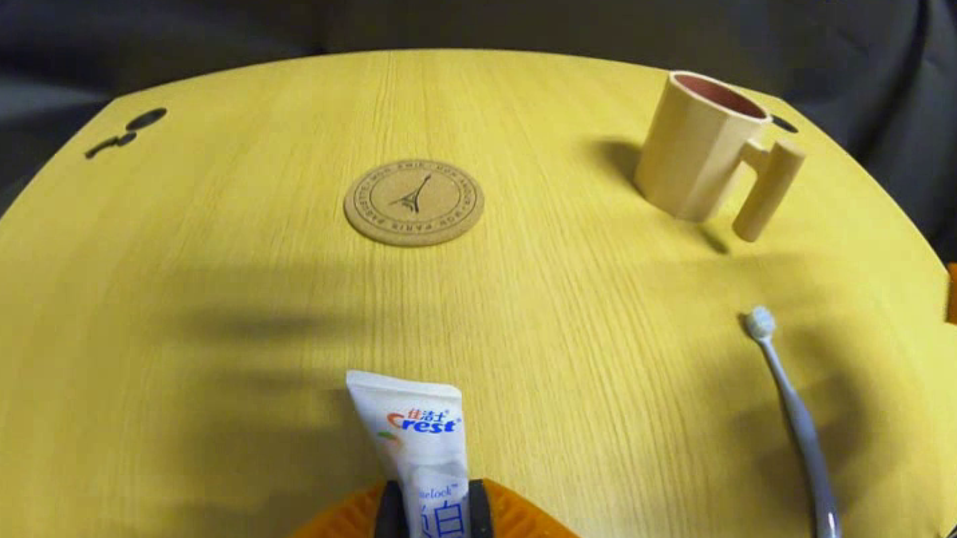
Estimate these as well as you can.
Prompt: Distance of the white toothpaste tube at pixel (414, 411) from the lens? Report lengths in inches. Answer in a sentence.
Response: Relative to the camera, the white toothpaste tube at pixel (414, 411) sits at a depth of 5.7 inches.

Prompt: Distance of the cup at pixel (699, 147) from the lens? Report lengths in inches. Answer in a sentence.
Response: Relative to the camera, the cup at pixel (699, 147) sits at a depth of 8.9 inches.

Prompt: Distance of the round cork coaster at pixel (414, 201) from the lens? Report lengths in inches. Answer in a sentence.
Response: Relative to the camera, the round cork coaster at pixel (414, 201) sits at a depth of 10.8 inches.

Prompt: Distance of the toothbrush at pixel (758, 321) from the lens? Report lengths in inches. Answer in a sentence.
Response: Relative to the camera, the toothbrush at pixel (758, 321) sits at a depth of 8.3 inches.

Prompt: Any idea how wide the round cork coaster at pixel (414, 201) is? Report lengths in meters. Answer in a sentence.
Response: The round cork coaster at pixel (414, 201) measures 0.090 meters across.

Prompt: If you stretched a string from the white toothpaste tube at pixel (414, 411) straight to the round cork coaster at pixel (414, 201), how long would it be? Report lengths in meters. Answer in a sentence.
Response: The Euclidean distance from the white toothpaste tube at pixel (414, 411) to the round cork coaster at pixel (414, 201) measures 0.176 meters.

